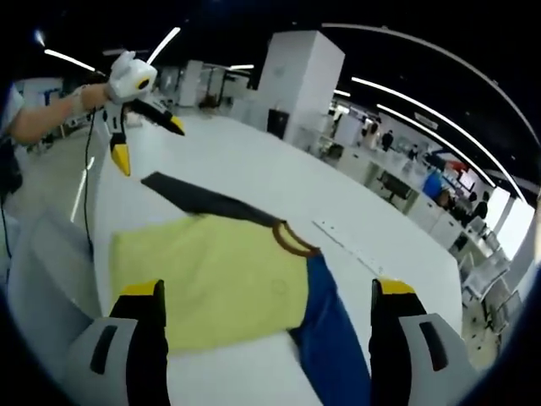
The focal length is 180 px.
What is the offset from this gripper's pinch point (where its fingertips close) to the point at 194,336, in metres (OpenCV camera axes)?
(-0.117, 0.140, 0.066)

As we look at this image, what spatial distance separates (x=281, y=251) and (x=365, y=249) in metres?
0.274

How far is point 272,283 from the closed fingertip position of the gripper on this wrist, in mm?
215

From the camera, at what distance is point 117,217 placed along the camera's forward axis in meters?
0.334

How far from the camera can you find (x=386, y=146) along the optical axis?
201.42 inches

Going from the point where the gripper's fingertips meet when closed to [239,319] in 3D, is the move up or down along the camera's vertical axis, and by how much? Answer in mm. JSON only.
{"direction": "down", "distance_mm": 132}

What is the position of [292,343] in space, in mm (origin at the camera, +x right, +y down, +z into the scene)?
(40, 229, 224)

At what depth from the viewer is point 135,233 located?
0.319m

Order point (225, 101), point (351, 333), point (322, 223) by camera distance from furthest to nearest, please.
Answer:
point (225, 101) → point (322, 223) → point (351, 333)

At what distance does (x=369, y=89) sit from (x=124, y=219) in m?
7.388

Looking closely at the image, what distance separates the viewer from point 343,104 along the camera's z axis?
6296mm

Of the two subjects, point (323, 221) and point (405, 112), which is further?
point (405, 112)

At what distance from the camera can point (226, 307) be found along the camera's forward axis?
25.4 cm

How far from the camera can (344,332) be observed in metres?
0.247

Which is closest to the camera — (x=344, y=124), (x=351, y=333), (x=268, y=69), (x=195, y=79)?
(x=351, y=333)

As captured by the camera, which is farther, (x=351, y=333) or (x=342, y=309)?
(x=342, y=309)

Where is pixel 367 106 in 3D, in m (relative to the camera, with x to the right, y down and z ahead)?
(4.263, -4.140, 5.946)

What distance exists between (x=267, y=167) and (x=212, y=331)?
27.41 inches

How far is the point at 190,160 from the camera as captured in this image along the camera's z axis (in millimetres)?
683

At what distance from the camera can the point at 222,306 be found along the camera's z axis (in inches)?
9.99

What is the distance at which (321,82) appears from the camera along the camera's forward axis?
8.359 feet

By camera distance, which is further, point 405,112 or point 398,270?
point 405,112

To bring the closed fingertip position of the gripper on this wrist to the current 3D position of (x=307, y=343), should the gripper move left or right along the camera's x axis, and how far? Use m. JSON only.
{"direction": "right", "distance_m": 0.054}

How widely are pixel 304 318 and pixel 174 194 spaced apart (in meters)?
0.454

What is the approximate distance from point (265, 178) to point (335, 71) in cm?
331.8

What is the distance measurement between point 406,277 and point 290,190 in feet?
1.684

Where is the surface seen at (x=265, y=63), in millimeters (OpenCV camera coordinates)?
(-43, -2737, 2713)
